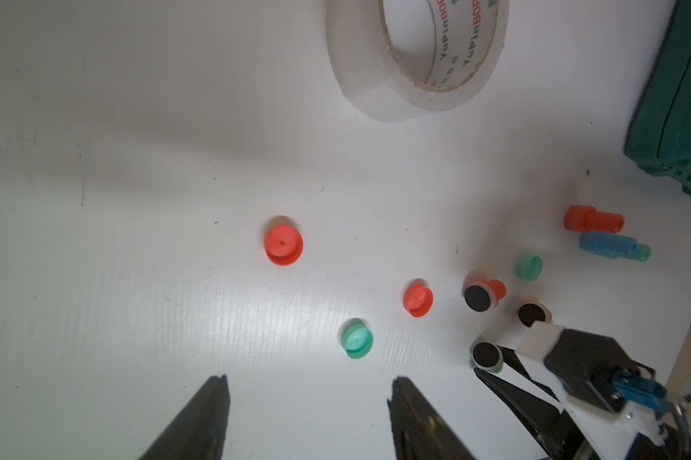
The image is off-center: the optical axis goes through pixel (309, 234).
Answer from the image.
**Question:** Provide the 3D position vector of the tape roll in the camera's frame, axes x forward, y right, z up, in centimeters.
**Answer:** [15.4, 4.6, 7.5]

